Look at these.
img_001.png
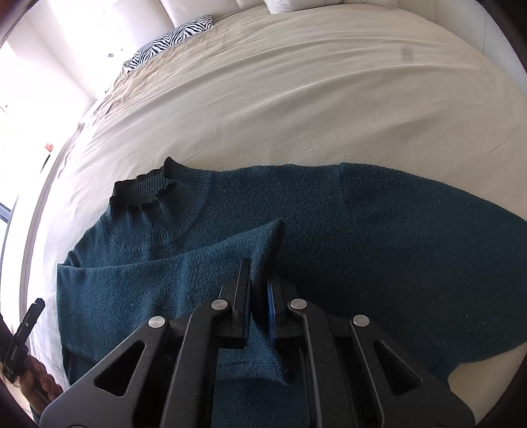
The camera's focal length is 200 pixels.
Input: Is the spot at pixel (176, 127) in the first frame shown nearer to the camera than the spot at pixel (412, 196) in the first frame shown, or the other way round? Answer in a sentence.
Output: In the depth comparison of the spot at pixel (412, 196) in the first frame shown and the spot at pixel (176, 127) in the first frame shown, the closer one is the spot at pixel (412, 196) in the first frame shown.
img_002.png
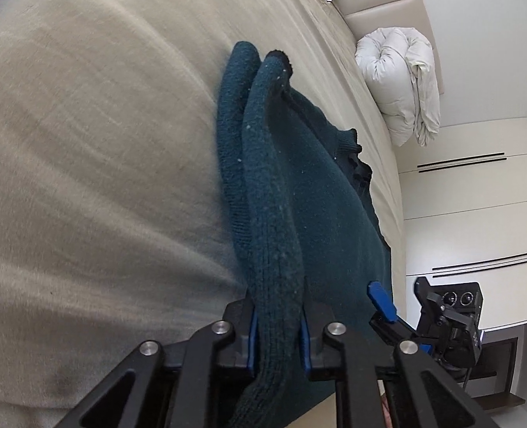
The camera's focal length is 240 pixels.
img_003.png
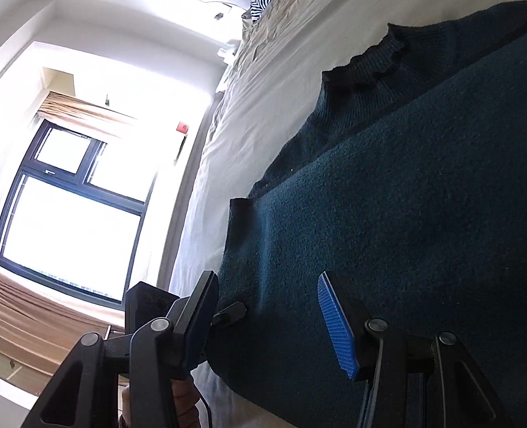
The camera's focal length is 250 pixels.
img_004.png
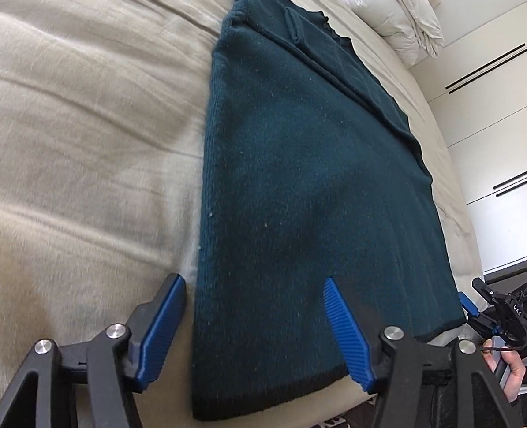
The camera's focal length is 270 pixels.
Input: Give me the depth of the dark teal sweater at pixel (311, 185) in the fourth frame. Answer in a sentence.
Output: The range from the camera to the dark teal sweater at pixel (311, 185) in the fourth frame is 19.7 centimetres.
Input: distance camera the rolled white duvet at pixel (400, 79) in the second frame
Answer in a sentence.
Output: The rolled white duvet at pixel (400, 79) in the second frame is at a depth of 86.0 centimetres.
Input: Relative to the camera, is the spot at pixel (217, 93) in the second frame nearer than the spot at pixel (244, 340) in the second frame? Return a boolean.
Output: False
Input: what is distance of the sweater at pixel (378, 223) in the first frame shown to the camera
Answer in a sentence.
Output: The camera depth at the sweater at pixel (378, 223) in the first frame shown is 12.2 centimetres.
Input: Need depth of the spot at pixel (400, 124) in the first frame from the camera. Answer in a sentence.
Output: The camera depth at the spot at pixel (400, 124) in the first frame is 16.3 centimetres.
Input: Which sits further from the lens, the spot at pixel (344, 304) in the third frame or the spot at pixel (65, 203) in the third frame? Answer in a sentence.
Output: Comparing the spot at pixel (65, 203) in the third frame with the spot at pixel (344, 304) in the third frame, the object at greater depth is the spot at pixel (65, 203) in the third frame.
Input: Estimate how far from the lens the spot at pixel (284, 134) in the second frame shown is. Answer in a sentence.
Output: Looking through the camera, the spot at pixel (284, 134) in the second frame shown is about 15.9 centimetres away.
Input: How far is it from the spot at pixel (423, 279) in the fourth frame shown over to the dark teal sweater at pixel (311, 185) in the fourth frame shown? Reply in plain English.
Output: Straight-line distance, the spot at pixel (423, 279) in the fourth frame shown to the dark teal sweater at pixel (311, 185) in the fourth frame shown: 21.3 centimetres.
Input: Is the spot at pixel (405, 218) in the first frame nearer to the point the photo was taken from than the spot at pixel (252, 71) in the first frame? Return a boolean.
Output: True
